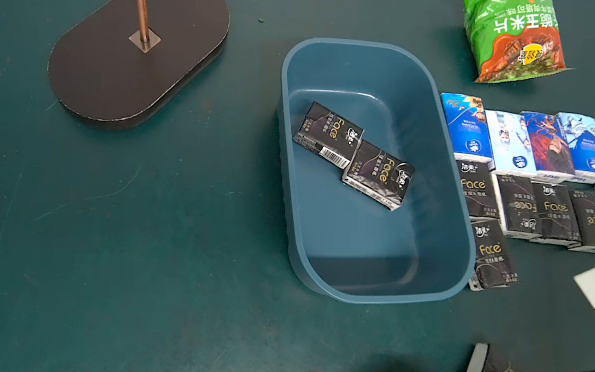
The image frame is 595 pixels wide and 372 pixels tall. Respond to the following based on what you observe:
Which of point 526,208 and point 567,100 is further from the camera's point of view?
point 567,100

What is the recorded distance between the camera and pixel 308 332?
30.8cm

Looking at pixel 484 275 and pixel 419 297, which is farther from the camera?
pixel 484 275

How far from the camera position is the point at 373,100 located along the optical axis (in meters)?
0.42

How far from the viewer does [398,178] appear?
37.1cm

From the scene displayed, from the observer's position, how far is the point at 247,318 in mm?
295

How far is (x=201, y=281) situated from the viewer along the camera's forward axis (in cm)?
29.4

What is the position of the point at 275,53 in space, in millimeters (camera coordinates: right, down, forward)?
(-29, -146, 409)

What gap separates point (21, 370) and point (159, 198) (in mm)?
171

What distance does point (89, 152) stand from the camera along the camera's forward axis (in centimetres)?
30.1

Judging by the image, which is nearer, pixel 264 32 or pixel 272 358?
pixel 272 358

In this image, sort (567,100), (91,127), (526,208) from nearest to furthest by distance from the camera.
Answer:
1. (91,127)
2. (526,208)
3. (567,100)

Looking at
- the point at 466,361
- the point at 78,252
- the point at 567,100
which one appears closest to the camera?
the point at 78,252

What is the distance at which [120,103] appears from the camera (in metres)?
0.31

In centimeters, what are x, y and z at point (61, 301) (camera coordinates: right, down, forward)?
(-20.0, 9.1, 25.2)

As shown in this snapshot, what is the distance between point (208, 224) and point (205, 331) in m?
0.09

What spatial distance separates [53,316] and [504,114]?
19.94 inches

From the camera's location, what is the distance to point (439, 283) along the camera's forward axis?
32.0 centimetres

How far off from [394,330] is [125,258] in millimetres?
260

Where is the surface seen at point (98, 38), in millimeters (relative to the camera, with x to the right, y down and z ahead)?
(-207, -143, 327)

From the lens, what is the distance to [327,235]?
13.62 inches

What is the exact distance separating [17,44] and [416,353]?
495 millimetres

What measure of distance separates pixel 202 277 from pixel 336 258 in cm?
13.2
